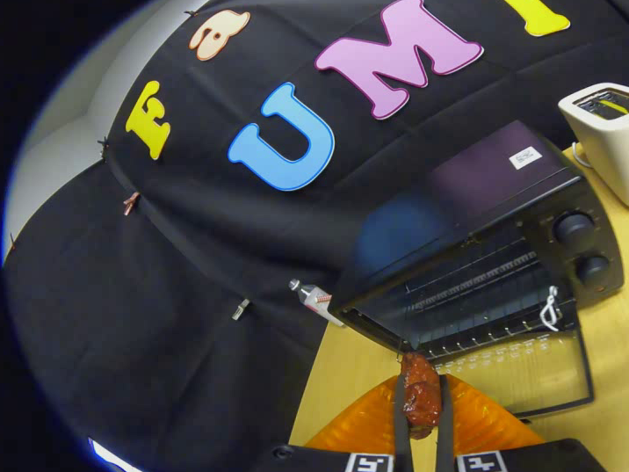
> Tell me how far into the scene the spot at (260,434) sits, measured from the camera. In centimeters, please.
It's roughly 76.5cm from the lens.
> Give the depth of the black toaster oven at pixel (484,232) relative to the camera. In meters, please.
Roughly 0.208m from the viewpoint.
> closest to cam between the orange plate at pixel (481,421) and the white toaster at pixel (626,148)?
The orange plate, by the look of it.
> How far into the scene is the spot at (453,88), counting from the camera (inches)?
I'd say 22.4in.
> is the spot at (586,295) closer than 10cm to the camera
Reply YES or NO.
NO
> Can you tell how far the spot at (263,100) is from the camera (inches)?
That's 30.0in.
